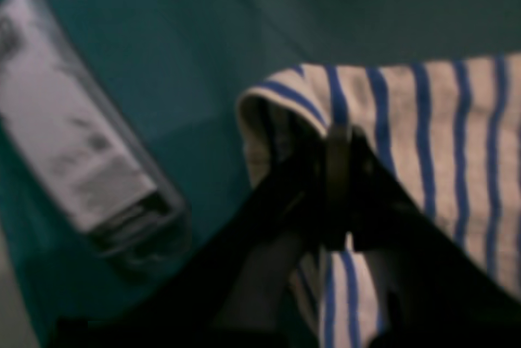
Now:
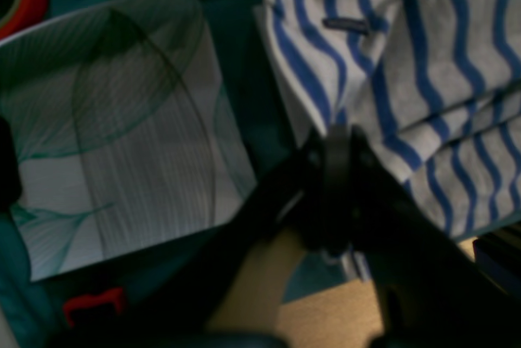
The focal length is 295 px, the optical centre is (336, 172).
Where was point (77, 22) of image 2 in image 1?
out of view
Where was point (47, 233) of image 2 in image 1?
out of view
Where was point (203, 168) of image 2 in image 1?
out of view
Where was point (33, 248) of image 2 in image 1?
out of view
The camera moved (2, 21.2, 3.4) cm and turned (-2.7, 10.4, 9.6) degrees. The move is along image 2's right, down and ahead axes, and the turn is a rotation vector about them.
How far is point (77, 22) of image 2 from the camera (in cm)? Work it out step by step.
Match in image 1: out of view, so can't triangulate
Depth ≈ 12.5 cm
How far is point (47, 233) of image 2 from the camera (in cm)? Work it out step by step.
Match in image 1: out of view, so can't triangulate
Depth ≈ 14.7 cm
